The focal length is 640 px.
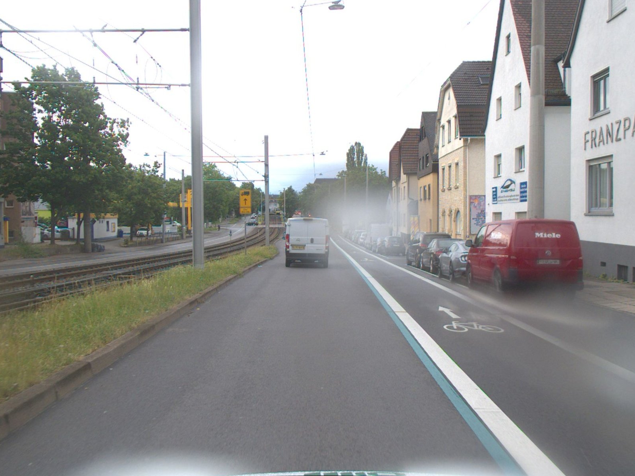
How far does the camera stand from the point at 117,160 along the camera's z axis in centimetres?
5458

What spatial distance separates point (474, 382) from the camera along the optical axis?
6841 mm

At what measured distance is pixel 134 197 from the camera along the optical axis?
7529cm

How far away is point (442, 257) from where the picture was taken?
77.8 ft

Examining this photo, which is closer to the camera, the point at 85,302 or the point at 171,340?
the point at 171,340

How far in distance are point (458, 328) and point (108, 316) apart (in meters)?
5.59

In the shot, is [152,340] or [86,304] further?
[86,304]

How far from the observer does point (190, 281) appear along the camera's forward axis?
16507 mm

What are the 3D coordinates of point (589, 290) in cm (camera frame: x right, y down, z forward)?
(725, 134, 1702)

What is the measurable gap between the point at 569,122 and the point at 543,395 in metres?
23.3

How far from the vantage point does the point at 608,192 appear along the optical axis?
71.1ft

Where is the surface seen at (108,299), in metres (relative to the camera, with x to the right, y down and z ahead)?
(-3.55, 1.00, 10.95)

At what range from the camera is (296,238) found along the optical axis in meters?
28.9

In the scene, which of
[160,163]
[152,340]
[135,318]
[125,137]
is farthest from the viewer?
[160,163]

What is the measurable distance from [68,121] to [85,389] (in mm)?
54523

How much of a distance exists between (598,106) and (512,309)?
1210 centimetres

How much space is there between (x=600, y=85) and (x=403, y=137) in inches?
2162

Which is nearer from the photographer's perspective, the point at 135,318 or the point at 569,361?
the point at 569,361

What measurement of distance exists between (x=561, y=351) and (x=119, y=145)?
57.3 m

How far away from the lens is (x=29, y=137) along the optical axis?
53080 mm

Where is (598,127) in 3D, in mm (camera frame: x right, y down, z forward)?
(9586, -3607, 21798)

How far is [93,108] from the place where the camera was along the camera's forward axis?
179 feet

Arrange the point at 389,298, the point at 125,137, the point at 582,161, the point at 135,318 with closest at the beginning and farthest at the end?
the point at 135,318 < the point at 389,298 < the point at 582,161 < the point at 125,137
